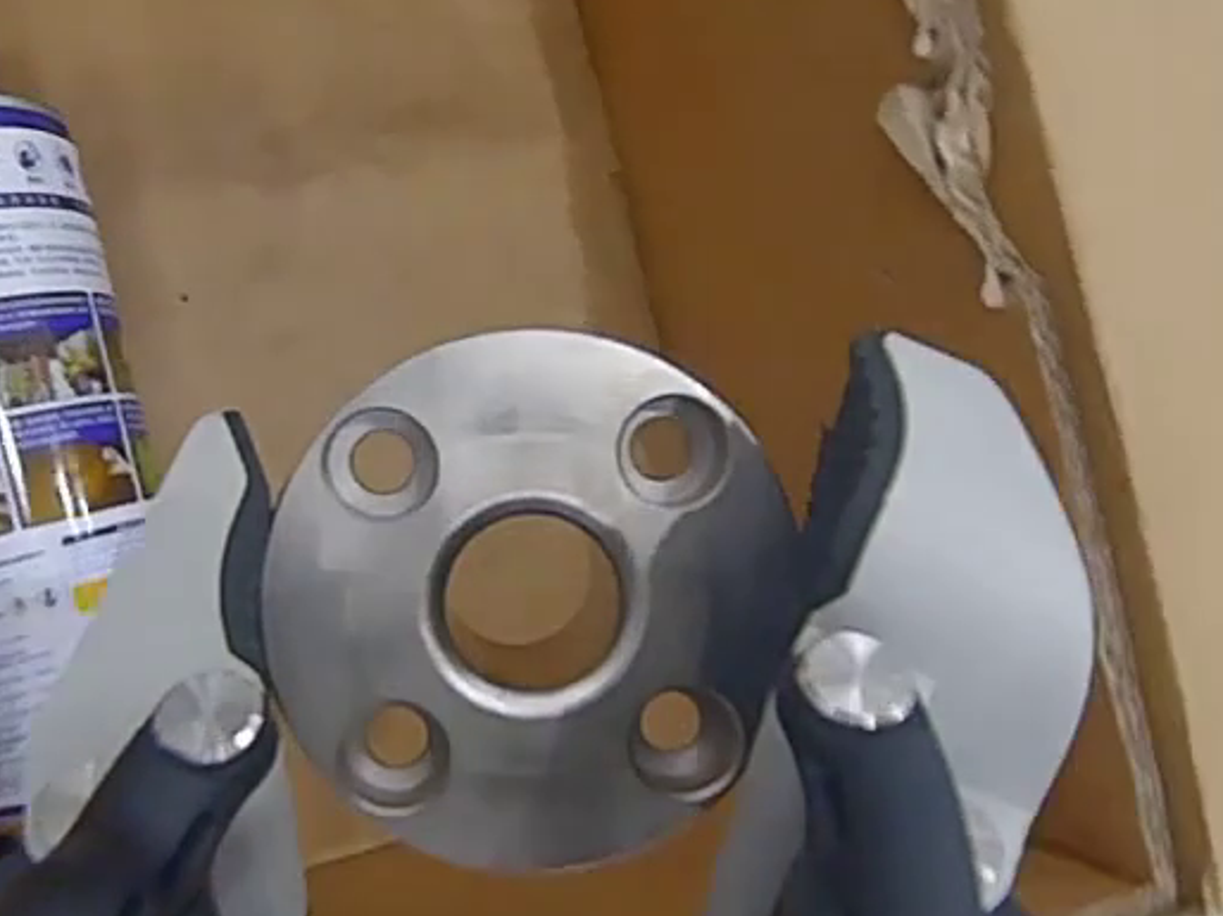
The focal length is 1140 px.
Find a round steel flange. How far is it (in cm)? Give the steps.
Position in the image: (510, 764)
Opposite edges: (530, 331), (530, 869)
Size in the image = 869 - 331 = 538 px
True size ≈ 5.1 cm
Distance = focal length * true size / size in the image = 1140 * 5.1 / 538 = 10.8 cm
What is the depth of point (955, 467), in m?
0.095
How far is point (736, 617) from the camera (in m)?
0.109
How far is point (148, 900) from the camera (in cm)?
7.9
